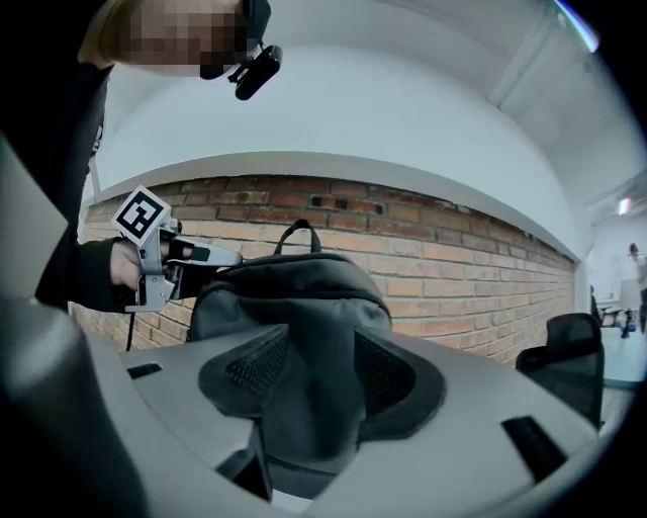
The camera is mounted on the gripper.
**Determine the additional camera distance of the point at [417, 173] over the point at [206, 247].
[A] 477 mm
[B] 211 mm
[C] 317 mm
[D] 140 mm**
D

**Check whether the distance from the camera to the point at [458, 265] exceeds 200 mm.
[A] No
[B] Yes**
B

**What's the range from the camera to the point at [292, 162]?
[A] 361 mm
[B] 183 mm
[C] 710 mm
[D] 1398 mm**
A

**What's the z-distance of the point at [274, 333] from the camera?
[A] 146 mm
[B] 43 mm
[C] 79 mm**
C

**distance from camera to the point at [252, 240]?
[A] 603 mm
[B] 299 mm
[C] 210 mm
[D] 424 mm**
D

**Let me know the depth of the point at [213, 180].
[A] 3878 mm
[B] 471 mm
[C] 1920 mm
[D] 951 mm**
B

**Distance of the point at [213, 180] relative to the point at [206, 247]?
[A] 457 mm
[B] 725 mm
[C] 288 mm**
A

